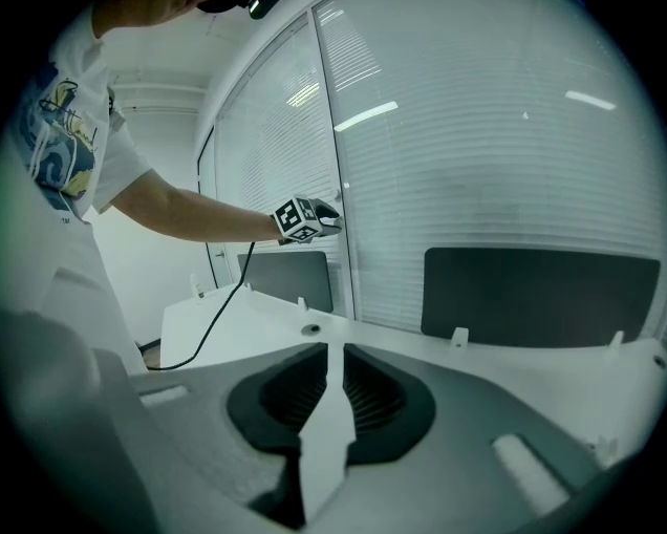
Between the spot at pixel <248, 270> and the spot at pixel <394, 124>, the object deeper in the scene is the spot at pixel <248, 270>.
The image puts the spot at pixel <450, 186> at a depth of 0.300 meters.
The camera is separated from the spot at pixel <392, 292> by 0.449 meters.
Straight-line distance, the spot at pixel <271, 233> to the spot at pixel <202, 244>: 2.289 meters.
